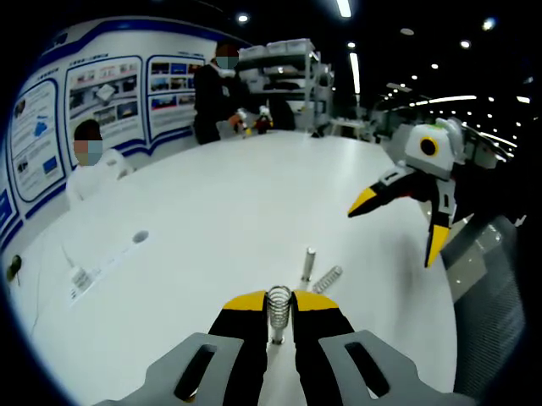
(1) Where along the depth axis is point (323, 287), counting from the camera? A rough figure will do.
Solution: 221 millimeters
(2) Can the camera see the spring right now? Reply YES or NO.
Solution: YES
